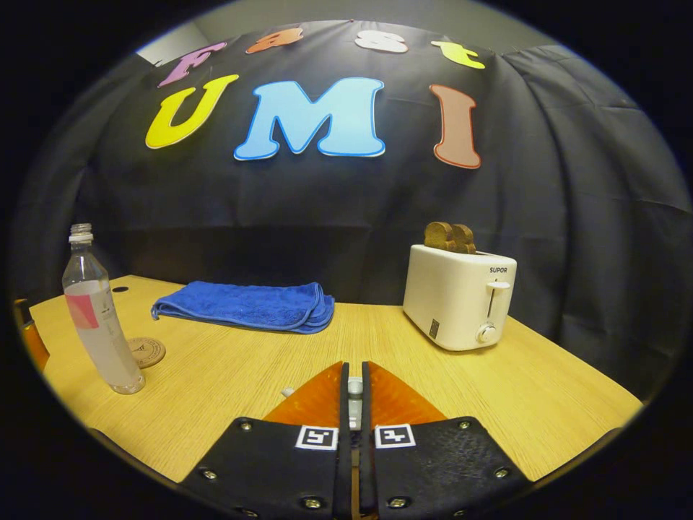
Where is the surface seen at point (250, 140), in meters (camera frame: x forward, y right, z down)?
(0.439, -0.227, -0.319)

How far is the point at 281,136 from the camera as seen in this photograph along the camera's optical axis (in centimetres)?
44.3

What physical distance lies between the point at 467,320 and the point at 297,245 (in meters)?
0.365

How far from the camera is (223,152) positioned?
440 millimetres

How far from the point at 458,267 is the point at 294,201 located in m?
0.352

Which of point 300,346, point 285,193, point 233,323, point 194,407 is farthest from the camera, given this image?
point 285,193

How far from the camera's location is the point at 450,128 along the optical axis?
0.465 metres

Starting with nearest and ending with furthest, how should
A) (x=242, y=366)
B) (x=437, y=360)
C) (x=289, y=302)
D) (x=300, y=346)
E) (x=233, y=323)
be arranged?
(x=242, y=366) → (x=437, y=360) → (x=300, y=346) → (x=233, y=323) → (x=289, y=302)

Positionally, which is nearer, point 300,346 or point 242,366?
point 242,366

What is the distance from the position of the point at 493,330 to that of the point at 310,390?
288 millimetres

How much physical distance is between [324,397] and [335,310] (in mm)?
377

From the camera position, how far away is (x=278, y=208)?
0.469 metres

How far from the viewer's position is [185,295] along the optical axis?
0.390 m

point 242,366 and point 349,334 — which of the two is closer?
point 242,366

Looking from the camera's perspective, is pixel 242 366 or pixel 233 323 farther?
pixel 233 323

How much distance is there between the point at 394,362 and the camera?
10.88 inches

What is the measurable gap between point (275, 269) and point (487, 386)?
0.467 metres

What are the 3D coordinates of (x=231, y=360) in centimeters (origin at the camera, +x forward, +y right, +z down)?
(24.6, -15.1, 14.7)

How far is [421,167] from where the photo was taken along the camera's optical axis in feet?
1.553

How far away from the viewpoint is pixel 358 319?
1.393 feet

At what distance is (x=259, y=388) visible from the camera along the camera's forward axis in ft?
0.662

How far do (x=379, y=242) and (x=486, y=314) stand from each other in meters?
0.283

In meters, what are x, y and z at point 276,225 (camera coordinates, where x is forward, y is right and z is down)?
(0.475, -0.151, -0.084)
